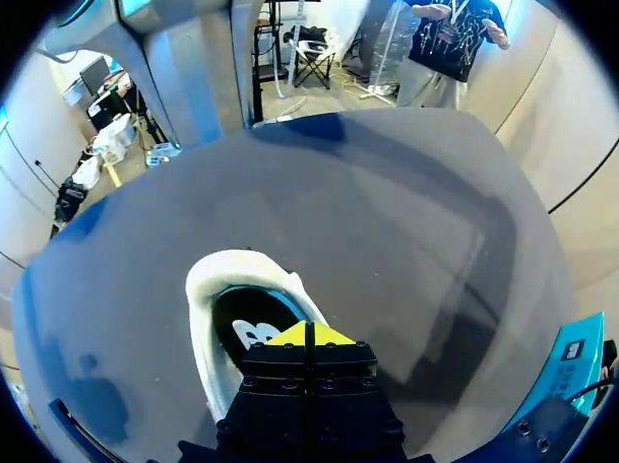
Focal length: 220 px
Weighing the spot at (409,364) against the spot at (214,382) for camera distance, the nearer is the spot at (214,382).
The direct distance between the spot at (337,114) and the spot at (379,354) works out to 14.9 inches.
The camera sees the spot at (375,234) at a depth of 9.6 inches.
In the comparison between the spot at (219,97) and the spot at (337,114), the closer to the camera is the spot at (337,114).
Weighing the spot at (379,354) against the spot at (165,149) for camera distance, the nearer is the spot at (379,354).
